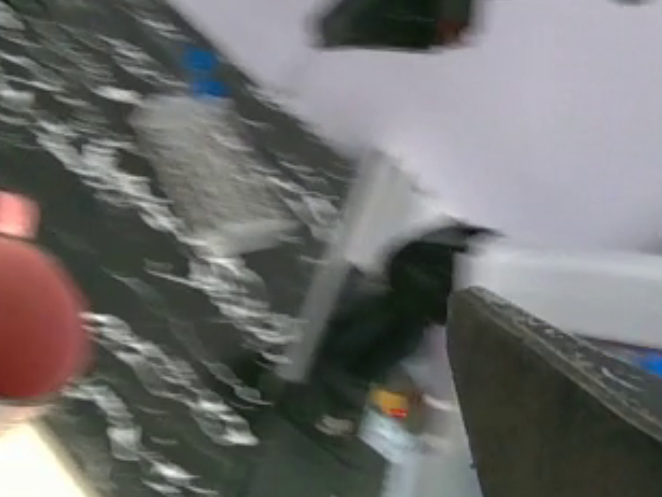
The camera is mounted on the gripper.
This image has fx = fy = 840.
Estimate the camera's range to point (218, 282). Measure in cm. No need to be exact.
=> 65 cm
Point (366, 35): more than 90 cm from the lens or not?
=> No
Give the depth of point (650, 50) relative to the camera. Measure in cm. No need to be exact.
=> 84 cm
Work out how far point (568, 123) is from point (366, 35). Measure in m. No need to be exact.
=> 0.42 m
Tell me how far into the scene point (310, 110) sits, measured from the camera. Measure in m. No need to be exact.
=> 0.95 m
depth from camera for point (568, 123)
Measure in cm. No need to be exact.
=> 90 cm
